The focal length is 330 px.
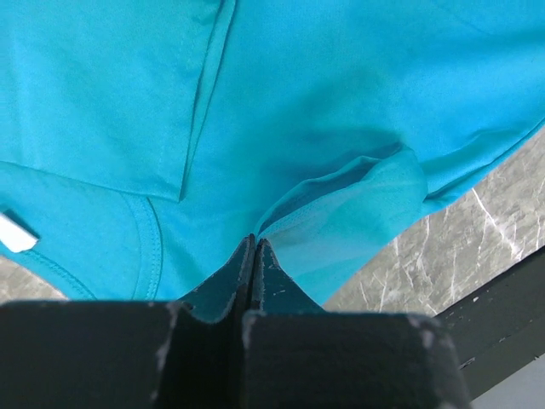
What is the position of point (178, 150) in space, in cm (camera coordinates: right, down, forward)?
(-5.8, -3.5, 20.6)

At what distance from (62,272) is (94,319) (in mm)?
225

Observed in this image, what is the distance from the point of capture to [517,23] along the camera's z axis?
0.227 metres

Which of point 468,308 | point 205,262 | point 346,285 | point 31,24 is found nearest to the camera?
point 31,24

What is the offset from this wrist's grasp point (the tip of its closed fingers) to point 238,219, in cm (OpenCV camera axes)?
(-1.7, -0.9, 8.2)

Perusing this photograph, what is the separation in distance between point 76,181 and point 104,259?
0.056m

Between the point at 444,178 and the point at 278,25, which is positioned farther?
the point at 444,178

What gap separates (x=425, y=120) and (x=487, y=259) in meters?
0.148

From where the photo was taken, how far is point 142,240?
8.79 inches

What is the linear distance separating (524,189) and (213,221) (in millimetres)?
258

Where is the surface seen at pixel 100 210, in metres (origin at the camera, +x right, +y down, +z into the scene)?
(-0.110, 0.003, 0.213)

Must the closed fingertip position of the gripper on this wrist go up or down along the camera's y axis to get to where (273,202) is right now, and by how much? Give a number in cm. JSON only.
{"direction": "up", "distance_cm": 2.1}

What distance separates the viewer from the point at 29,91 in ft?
0.591

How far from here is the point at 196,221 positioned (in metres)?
0.226

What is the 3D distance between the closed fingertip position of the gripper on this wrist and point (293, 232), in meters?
0.049

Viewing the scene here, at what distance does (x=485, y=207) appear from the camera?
274 mm

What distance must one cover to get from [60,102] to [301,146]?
14.5cm

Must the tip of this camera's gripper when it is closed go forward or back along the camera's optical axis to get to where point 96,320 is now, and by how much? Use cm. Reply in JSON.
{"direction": "back", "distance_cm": 11.7}

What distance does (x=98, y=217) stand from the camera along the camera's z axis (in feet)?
0.702

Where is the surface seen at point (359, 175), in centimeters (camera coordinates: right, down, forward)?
(5.8, -2.0, 21.9)

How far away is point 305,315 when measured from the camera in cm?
3.3

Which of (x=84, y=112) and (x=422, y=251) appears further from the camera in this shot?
(x=422, y=251)

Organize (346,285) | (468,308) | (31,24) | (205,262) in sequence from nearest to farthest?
(31,24), (205,262), (346,285), (468,308)

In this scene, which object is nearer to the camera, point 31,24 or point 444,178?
point 31,24

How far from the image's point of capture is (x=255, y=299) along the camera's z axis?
3.31 inches

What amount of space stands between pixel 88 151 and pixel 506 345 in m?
0.403

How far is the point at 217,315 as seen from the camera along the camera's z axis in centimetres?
6.8
